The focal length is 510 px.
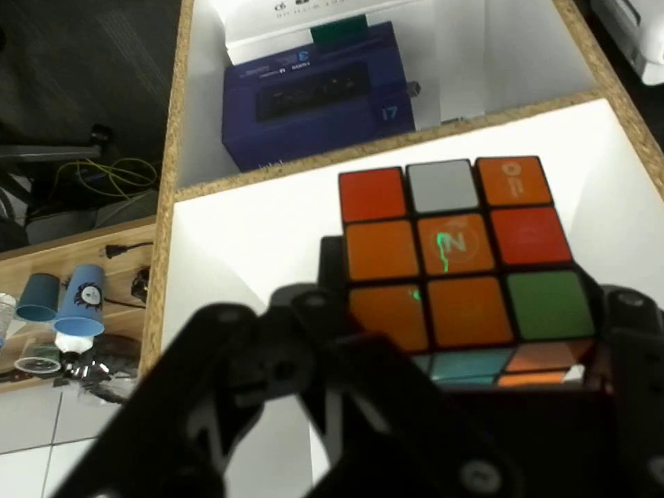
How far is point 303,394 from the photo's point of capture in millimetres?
118

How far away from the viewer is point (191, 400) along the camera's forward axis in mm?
88

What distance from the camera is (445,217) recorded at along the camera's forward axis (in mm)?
147

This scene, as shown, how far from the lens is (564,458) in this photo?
77 millimetres

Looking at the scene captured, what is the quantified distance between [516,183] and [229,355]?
10.1 centimetres

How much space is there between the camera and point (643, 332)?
102mm

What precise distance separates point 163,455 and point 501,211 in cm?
11.1

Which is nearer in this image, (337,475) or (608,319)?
(337,475)

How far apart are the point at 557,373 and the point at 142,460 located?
0.109 metres

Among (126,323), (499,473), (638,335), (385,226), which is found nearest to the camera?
(499,473)

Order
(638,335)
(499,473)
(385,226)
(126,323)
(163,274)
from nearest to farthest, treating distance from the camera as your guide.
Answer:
(499,473) < (638,335) < (385,226) < (163,274) < (126,323)

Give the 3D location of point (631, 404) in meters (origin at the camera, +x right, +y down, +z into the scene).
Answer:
(0.047, 0.025, 0.078)

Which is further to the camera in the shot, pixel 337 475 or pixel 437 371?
pixel 437 371

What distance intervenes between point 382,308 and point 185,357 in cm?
5.2

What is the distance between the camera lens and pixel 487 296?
0.433 feet

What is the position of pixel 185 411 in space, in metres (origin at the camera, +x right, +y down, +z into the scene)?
(-0.024, 0.027, 0.085)

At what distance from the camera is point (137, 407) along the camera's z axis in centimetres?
8.6

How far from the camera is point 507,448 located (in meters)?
0.079

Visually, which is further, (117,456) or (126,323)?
(126,323)

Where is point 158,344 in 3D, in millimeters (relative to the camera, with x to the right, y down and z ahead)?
(-96, 53, 285)

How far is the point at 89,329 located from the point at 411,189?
2.807 ft

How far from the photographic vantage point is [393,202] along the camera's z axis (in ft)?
0.499

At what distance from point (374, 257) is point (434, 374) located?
3.5cm
